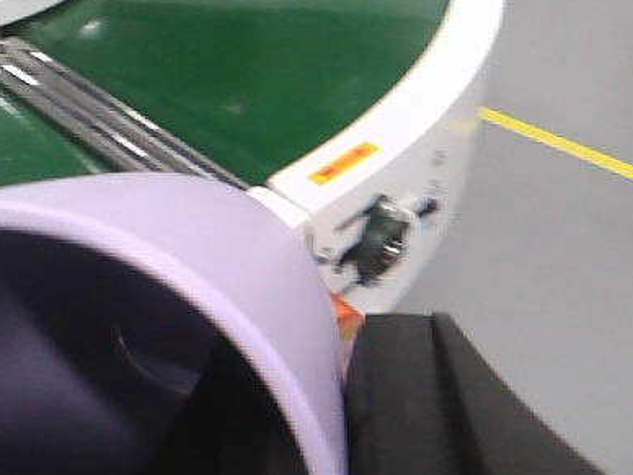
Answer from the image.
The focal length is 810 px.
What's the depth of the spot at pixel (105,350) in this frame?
Depth: 0.181 m.
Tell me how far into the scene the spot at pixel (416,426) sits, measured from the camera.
It's about 0.090 m away.
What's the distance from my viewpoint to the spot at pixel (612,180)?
The camera is 2.045 m from the spot at pixel (612,180).
